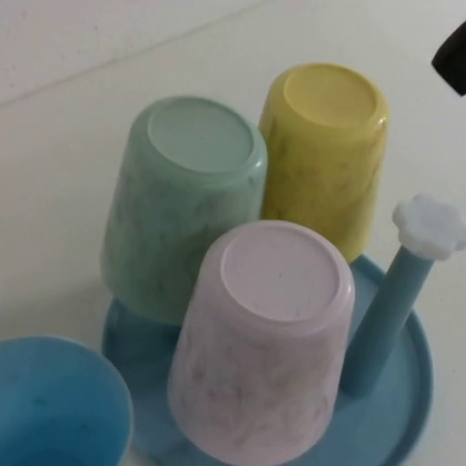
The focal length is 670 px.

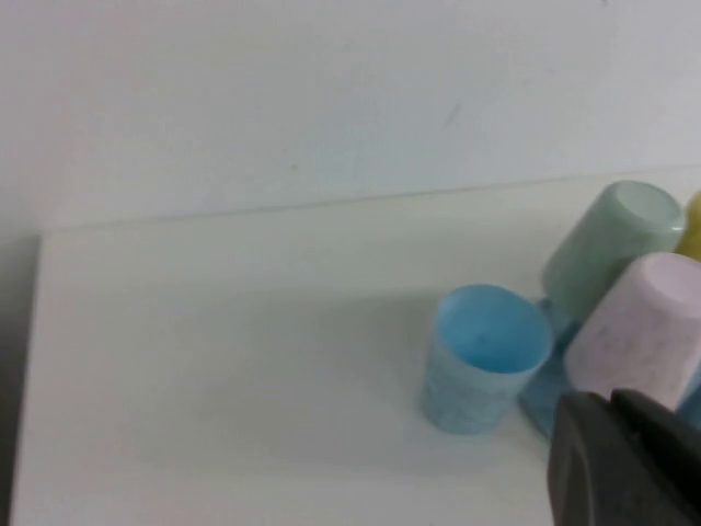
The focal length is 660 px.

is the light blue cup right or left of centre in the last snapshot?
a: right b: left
a: right
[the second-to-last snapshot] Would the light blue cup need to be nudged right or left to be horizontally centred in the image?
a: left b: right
b: right
